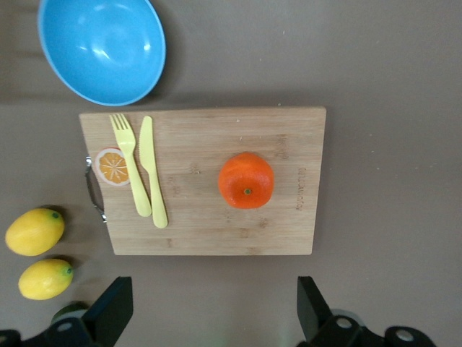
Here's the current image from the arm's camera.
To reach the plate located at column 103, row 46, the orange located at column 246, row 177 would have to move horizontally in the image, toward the left.
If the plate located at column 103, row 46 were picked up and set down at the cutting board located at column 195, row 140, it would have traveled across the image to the right.
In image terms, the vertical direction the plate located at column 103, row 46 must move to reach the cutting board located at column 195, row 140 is down.
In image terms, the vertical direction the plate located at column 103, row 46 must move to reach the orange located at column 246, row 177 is down.
